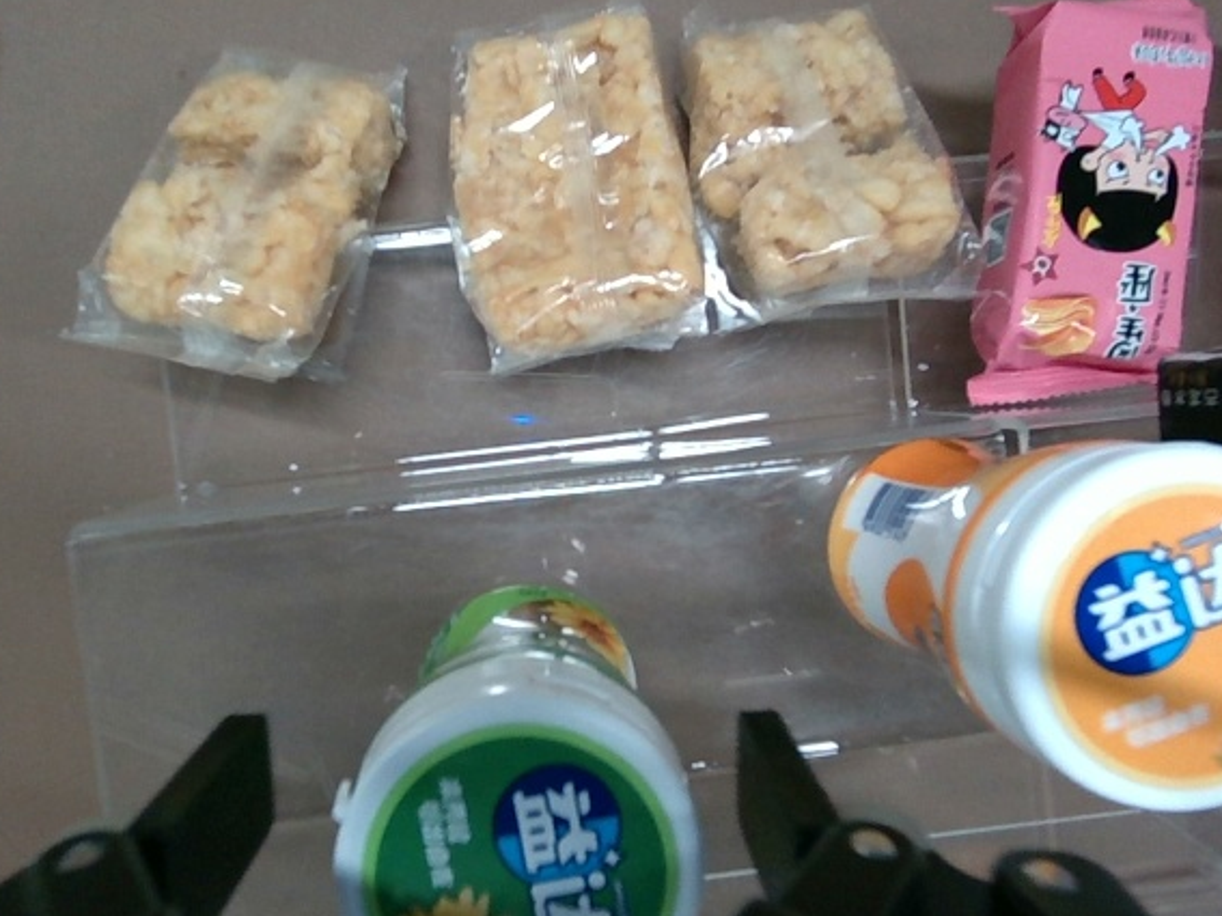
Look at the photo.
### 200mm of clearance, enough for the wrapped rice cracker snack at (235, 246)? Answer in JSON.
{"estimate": true}

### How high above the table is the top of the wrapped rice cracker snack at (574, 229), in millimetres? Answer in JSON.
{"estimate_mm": 57}

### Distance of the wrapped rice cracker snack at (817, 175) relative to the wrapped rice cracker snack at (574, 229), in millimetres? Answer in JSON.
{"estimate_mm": 72}

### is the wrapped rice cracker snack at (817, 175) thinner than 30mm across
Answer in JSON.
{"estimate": false}

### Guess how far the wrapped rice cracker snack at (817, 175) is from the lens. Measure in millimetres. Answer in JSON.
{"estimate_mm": 241}

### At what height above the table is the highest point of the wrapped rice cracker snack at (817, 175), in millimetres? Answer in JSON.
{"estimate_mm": 60}

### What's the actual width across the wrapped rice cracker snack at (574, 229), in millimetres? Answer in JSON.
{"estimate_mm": 70}

